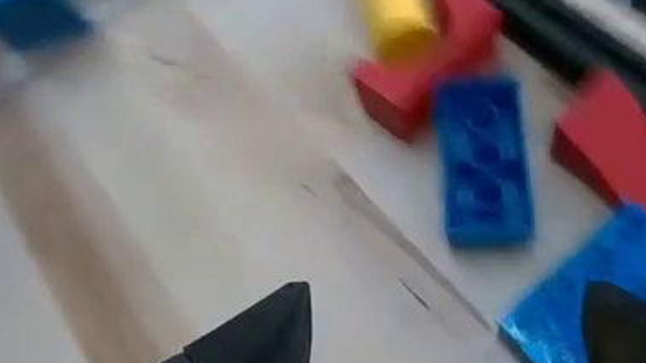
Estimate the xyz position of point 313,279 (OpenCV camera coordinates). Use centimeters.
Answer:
(-0.3, 4.0, 22.5)

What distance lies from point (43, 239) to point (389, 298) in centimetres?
16.5

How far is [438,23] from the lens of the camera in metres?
0.237

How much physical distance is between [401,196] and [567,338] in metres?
0.088

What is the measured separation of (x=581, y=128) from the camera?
198 mm

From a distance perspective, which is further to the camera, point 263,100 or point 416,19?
point 263,100

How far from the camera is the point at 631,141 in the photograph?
0.639ft

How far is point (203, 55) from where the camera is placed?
0.296 metres

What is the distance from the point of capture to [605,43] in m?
0.217

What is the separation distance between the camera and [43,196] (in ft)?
0.926

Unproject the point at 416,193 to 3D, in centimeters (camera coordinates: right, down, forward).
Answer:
(3.9, 0.5, 22.9)

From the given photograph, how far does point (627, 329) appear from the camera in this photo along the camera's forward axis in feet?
0.261

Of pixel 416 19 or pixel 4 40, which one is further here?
pixel 4 40

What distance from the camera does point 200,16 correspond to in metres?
0.309

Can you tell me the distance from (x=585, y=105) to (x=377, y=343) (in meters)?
0.119

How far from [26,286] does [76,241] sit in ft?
0.094

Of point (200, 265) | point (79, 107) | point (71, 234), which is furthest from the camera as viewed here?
point (79, 107)

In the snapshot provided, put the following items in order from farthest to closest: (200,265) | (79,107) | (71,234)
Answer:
(79,107) > (71,234) > (200,265)

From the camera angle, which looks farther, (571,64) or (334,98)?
(334,98)

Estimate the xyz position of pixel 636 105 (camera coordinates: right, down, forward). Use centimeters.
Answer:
(11.8, -2.9, 19.8)

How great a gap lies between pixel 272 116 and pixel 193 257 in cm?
7.4

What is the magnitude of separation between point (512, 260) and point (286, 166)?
0.352 ft

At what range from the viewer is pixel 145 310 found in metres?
0.240
